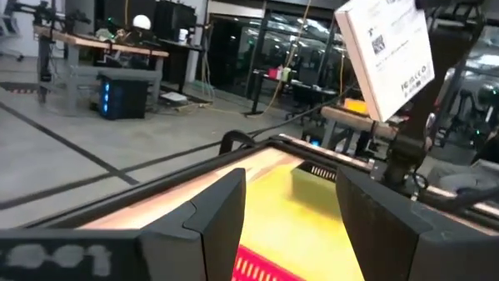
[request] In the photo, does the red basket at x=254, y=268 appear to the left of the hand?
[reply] yes
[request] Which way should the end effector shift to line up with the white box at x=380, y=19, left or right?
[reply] Right.
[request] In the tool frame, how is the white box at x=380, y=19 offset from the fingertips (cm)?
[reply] It's 8.3 cm to the right, 6.8 cm up and 14.7 cm forward.
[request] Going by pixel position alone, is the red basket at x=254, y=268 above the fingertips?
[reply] No.
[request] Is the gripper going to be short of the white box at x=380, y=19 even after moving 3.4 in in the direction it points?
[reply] yes
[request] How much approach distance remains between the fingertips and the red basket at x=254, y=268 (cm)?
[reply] Around 11.5 cm to go.
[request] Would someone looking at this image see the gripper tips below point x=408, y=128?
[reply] Yes.
